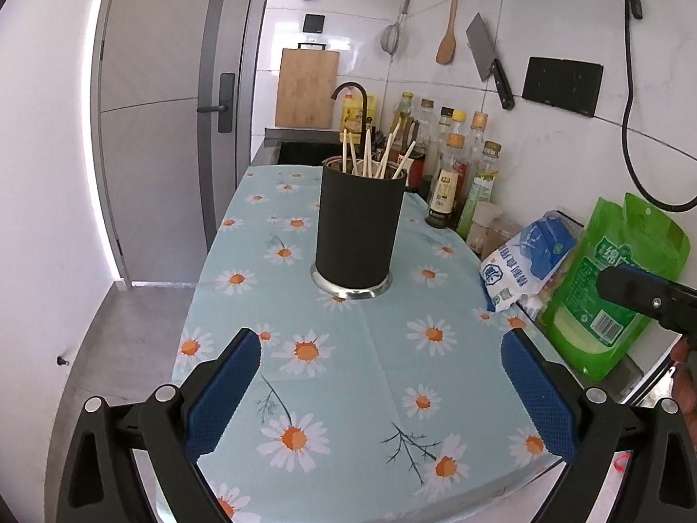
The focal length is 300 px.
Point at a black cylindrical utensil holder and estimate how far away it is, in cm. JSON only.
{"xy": [358, 209], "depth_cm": 34.2}
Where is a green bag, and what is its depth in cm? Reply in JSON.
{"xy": [591, 330], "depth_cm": 31.0}
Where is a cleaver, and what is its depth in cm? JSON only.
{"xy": [480, 42], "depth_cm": 55.7}
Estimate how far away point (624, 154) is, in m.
0.27
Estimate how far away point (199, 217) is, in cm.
134.0
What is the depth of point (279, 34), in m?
0.99
